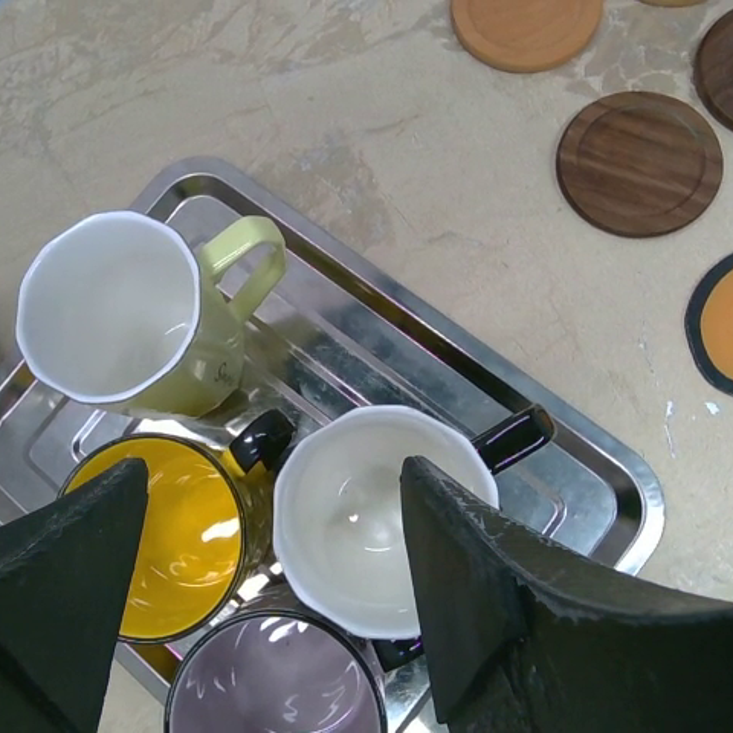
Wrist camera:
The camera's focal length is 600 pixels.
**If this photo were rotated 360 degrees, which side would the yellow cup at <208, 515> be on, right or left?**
left

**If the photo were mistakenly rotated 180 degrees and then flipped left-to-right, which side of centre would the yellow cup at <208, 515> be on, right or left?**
left

